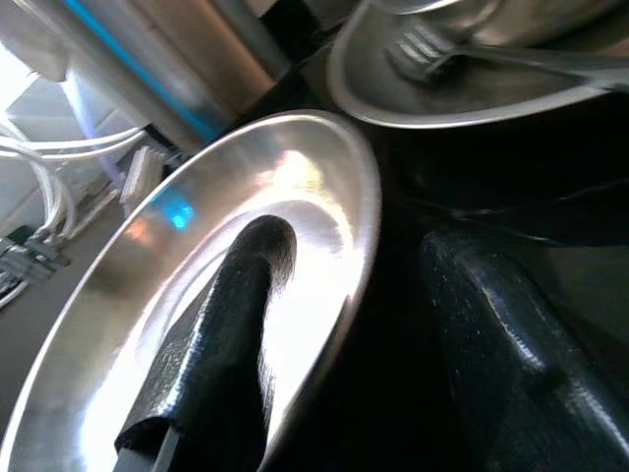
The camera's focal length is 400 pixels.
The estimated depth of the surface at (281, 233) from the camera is 9 cm.
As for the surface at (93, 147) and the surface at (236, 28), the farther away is the surface at (93, 147).
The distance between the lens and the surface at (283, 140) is 18 cm.
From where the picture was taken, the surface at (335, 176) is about 15 cm away.
